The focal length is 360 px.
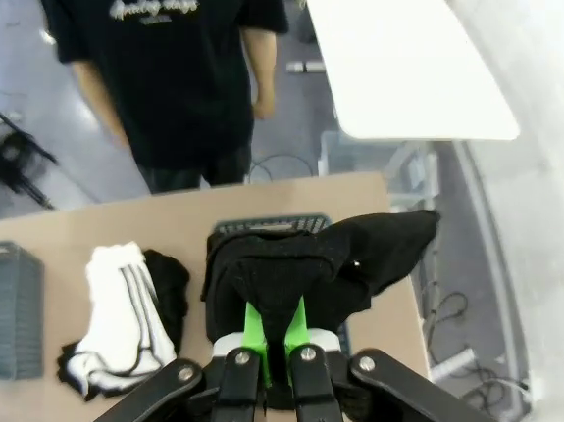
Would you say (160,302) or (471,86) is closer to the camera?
(160,302)

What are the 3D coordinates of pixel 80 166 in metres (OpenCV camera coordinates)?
(-1.125, -0.253, 1.775)

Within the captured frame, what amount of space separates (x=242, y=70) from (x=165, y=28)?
0.23 metres

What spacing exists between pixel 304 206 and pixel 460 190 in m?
1.42

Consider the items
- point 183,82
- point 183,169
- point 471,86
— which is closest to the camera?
point 183,82

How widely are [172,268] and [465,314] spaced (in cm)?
150.3

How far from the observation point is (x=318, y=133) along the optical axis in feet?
6.35

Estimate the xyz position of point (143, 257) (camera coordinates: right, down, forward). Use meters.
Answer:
(-0.274, 0.089, 0.668)

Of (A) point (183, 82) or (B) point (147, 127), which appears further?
(B) point (147, 127)

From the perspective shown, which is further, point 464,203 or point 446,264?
point 464,203

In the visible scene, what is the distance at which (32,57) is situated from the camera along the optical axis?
6.989 ft

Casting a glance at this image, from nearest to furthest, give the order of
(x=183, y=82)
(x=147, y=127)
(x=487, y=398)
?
(x=183, y=82) < (x=147, y=127) < (x=487, y=398)

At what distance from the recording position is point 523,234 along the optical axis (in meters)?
1.51

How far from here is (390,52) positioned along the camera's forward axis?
104.0 cm

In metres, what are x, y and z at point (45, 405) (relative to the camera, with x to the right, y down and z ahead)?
(-0.535, 0.429, 0.586)

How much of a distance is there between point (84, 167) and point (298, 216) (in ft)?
5.28

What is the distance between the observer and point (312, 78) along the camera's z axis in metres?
2.09

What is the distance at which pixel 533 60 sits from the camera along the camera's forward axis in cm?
127.3

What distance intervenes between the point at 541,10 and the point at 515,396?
191.7 centimetres

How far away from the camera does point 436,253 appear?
169.2cm

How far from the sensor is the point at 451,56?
1068 millimetres

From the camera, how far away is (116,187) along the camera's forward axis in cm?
173.9

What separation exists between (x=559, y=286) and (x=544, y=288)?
10.5 centimetres
